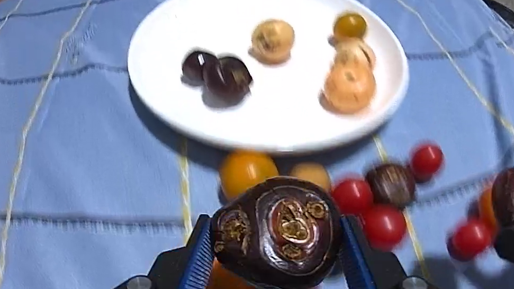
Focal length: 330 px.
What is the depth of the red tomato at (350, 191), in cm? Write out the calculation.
Actual size ≈ 2.6 cm
Opposite edges: (344, 179), (362, 214)
Size in the image = √((362 - 344)² + (214 - 179)²) = 39 px
Depth = focal length · actual size / size in the image = 330 · 2.6 / 39 = 22.0 cm
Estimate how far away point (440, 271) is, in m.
0.199
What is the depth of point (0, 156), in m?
0.218
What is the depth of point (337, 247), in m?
0.110
